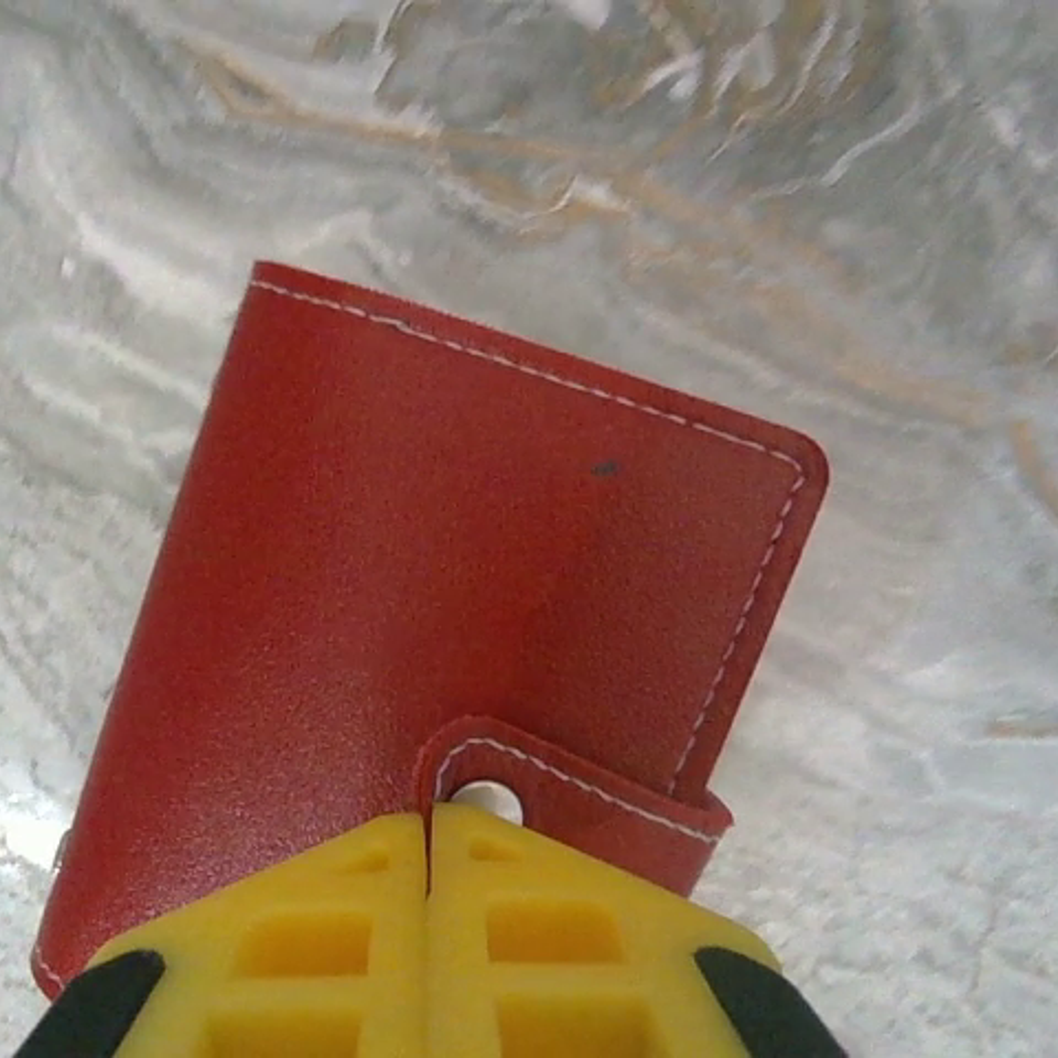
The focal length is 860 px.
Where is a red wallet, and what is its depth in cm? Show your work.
Location: (466, 552)
Opposite edges: (140, 618), (727, 810)
Size in pixels = sqrt((727 - 140)^2 + (810 - 618)^2) = 618 px
Real size ≈ 7.7 cm
Depth = focal length * real size / size in pixels = 860 * 7.7 / 618 = 10.7 cm
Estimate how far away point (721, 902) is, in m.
0.142
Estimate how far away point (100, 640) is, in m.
0.139
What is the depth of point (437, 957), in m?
0.063
